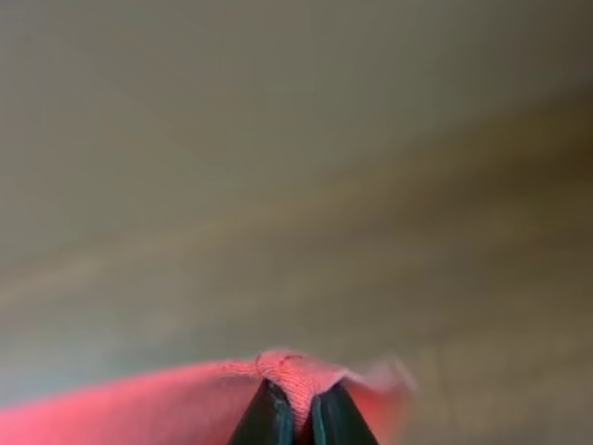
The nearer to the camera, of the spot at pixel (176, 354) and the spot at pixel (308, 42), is the spot at pixel (308, 42).
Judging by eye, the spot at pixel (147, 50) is 56.4 centimetres from the camera.
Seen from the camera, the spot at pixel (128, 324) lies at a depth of 75.6 centimetres.
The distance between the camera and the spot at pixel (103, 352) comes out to 74.0 centimetres.
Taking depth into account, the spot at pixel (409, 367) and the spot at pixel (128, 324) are 38.7 centimetres apart.
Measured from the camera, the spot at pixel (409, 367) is 60.8 centimetres away.
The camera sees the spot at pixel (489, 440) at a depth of 54.3 centimetres.
